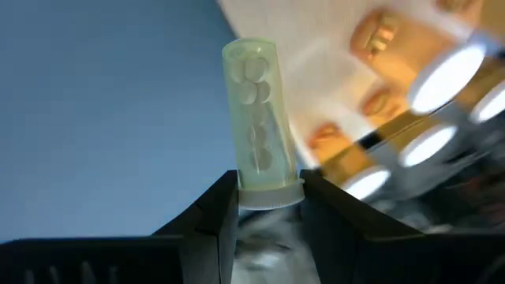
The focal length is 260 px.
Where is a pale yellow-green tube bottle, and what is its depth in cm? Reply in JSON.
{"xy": [271, 189], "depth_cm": 9.0}
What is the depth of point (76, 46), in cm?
15.5
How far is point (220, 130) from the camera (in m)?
0.255
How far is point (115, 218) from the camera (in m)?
0.284
